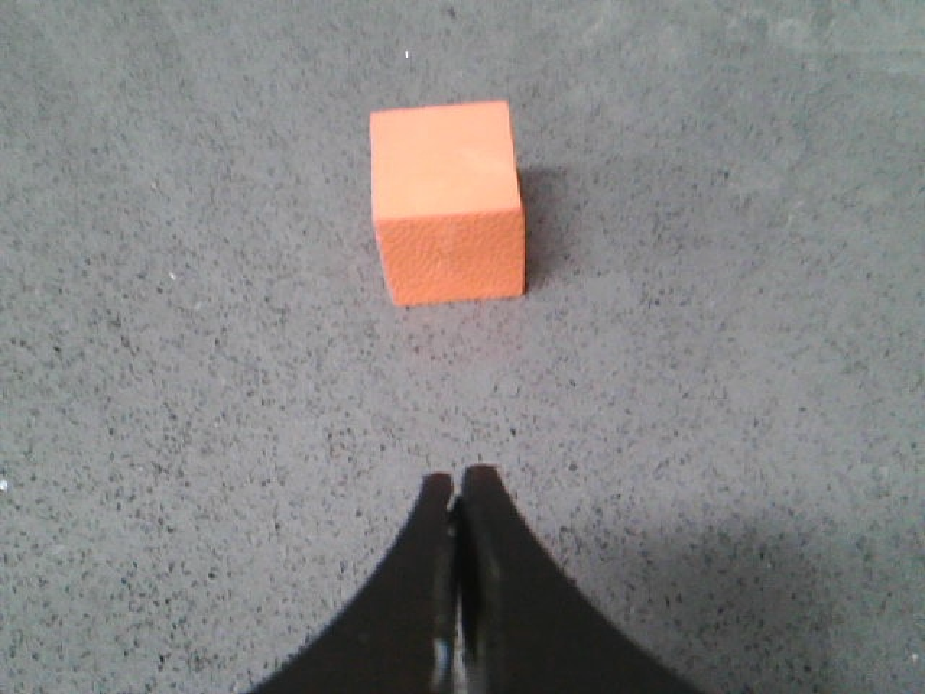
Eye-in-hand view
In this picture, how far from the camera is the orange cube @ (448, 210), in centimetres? 27.2
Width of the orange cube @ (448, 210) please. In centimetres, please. 5.6
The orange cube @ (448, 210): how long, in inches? 3.3
